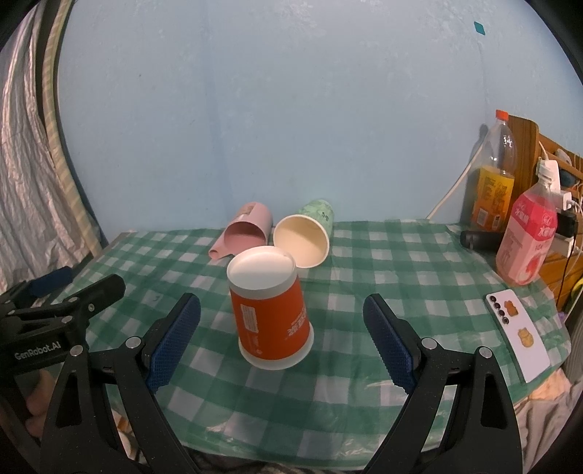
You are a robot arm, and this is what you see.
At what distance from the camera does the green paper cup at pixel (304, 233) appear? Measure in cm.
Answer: 38.5 cm from the camera.
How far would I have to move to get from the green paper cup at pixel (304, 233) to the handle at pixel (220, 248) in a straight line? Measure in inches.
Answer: About 5.8 in.
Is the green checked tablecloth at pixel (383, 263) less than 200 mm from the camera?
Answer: No
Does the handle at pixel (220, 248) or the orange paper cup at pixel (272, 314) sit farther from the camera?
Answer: It would be the handle.
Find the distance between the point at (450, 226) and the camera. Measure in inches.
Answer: I'd estimate 15.0 in.
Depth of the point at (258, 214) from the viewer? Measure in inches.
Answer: Somewhere near 14.7 in.
